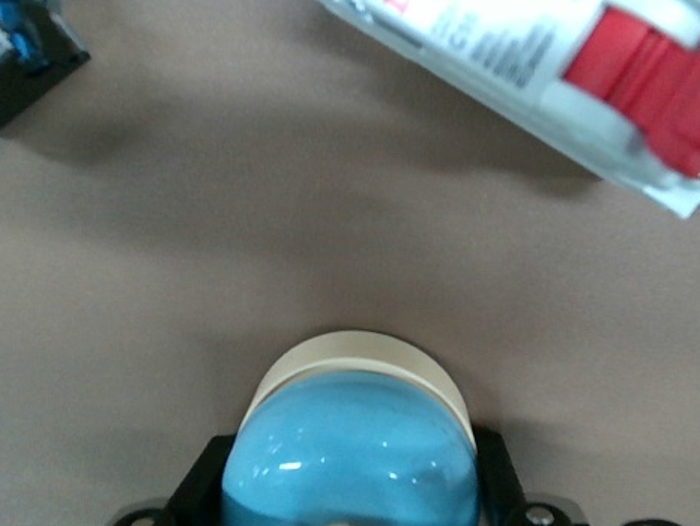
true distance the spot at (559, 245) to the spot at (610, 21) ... 3.1 inches.
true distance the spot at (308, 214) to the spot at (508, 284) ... 2.0 inches.
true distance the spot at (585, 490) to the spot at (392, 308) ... 2.8 inches.
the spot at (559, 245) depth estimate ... 5.3 inches.
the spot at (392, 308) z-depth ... 5.6 inches.
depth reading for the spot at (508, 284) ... 5.4 inches.
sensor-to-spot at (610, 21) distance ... 2.4 inches.
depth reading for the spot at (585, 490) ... 6.0 inches.
